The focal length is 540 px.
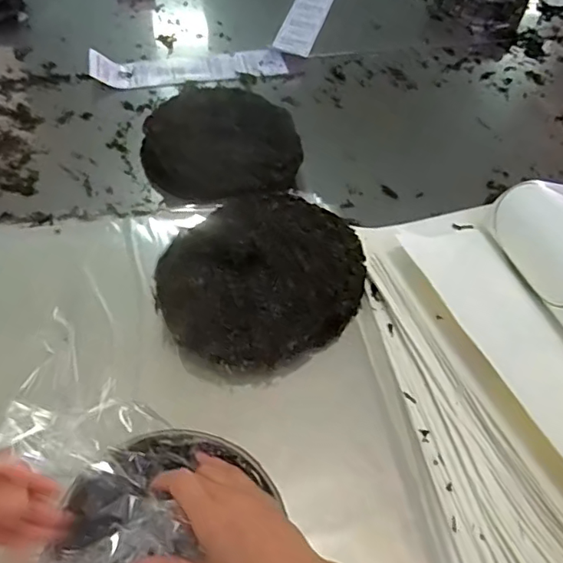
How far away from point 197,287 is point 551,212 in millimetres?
410

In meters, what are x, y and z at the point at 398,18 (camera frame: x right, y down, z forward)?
(0.221, -0.498, 1.014)

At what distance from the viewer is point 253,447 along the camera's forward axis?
0.494m

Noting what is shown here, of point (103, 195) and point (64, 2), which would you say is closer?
point (103, 195)

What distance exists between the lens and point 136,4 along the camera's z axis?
1.001m

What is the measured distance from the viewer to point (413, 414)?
0.555 m

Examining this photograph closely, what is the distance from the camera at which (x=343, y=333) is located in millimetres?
587

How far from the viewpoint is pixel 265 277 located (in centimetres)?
57.8

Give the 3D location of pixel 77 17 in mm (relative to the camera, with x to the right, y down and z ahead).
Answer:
(-368, -475, 964)

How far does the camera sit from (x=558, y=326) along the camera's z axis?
1.933 ft

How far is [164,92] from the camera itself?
0.853 metres

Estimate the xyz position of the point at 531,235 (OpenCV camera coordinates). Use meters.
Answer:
(0.292, -0.054, 0.625)

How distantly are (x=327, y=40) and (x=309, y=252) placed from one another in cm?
55.2

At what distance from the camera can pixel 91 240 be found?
0.632m

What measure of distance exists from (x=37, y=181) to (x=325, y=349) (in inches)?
17.91

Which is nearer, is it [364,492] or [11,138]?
[364,492]

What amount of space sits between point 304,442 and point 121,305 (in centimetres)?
24.4

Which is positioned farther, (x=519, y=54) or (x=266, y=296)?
(x=519, y=54)

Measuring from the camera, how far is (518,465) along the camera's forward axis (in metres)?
0.493

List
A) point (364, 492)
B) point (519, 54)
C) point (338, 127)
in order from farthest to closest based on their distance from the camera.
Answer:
point (519, 54)
point (338, 127)
point (364, 492)

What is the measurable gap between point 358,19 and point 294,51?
163 millimetres

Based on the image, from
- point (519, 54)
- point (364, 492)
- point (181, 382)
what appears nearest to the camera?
point (364, 492)

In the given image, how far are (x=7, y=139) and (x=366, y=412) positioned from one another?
633 mm
